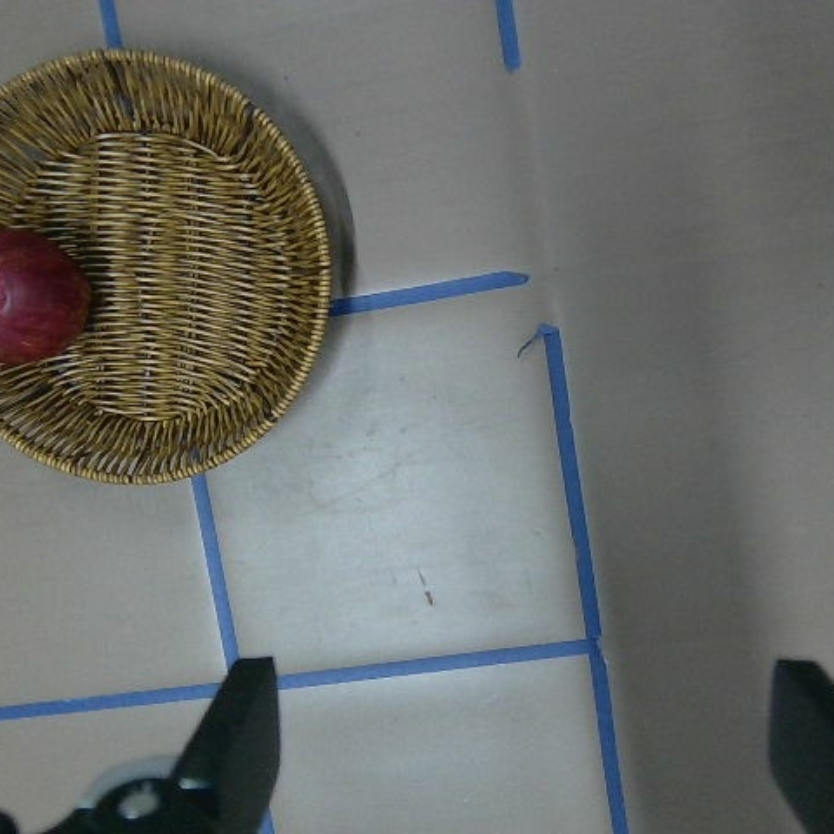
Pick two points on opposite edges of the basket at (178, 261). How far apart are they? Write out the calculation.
Real size ≈ 25.0 cm
Opposite edges: (125, 51), (125, 483)
Size in the image = 483 - 51 = 432 px
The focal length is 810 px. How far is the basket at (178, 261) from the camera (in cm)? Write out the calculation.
Distance = focal length × real size / size in the image = 810 × 25.0 / 432 = 46.9 cm
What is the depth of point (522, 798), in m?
0.528
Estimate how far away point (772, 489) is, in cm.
49.3
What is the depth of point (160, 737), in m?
0.545
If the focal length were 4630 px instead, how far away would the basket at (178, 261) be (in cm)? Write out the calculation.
Distance = focal length × real size / size in the image = 4630 × 25.0 / 432 = 267.9 cm
